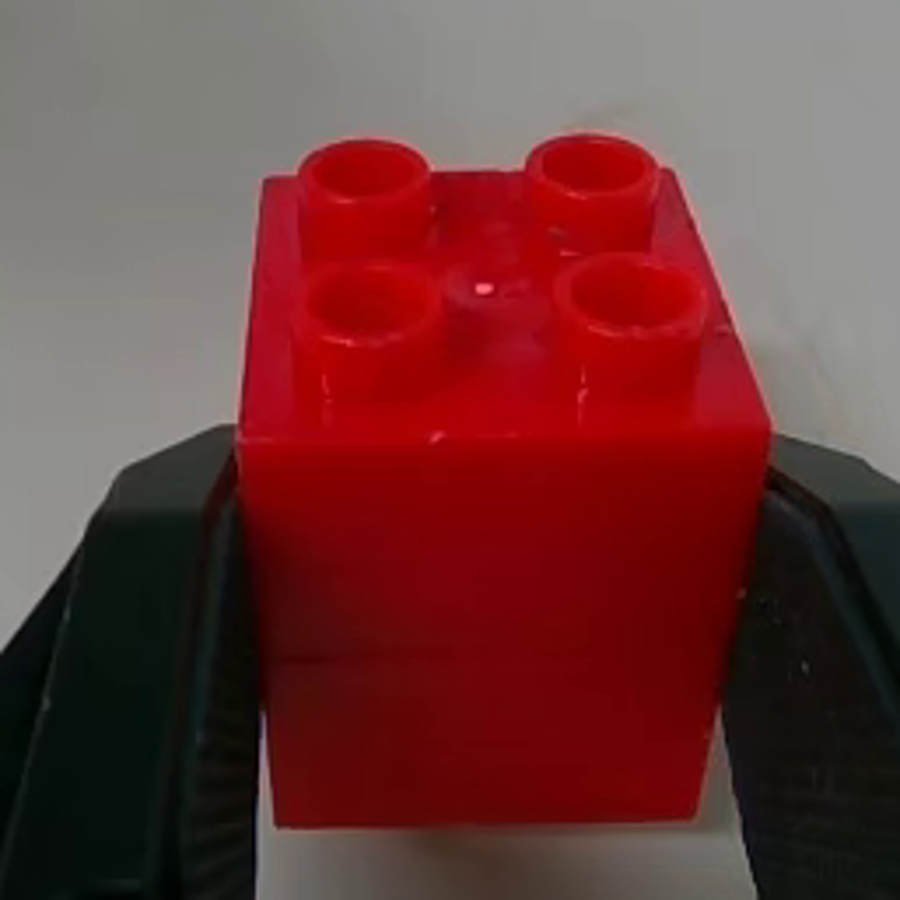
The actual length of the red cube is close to 4.4cm.
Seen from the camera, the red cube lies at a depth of 7.9cm.
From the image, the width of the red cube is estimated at 2.9cm.
